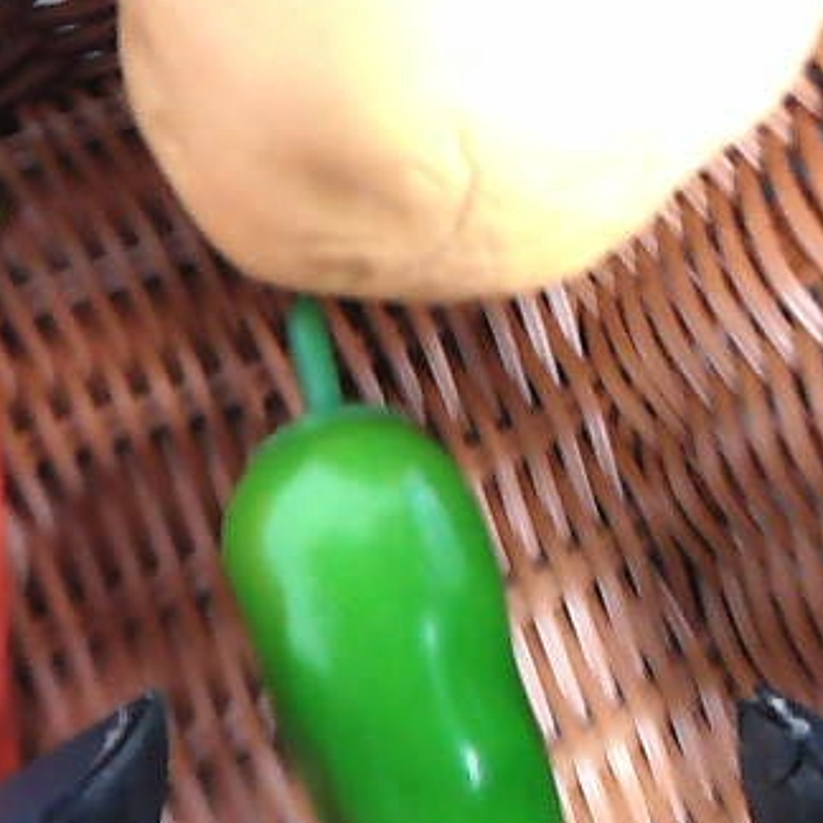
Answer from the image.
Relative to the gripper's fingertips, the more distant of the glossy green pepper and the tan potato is the tan potato.
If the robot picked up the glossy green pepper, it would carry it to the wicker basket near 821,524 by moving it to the right in the frame.
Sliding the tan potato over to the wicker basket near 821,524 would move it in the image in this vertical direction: down.
